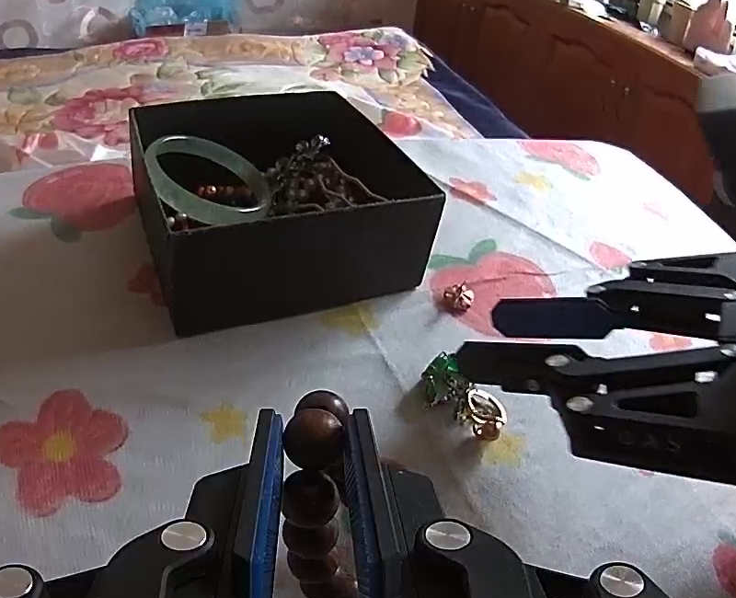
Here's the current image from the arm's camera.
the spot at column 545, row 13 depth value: 1.58 metres.
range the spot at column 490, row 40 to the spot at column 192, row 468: 1.99 metres.
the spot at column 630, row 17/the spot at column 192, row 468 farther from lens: The spot at column 630, row 17.
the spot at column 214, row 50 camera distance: 1.25 metres.
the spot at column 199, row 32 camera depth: 1.68 metres.
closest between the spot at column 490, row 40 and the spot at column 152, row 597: The spot at column 152, row 597.
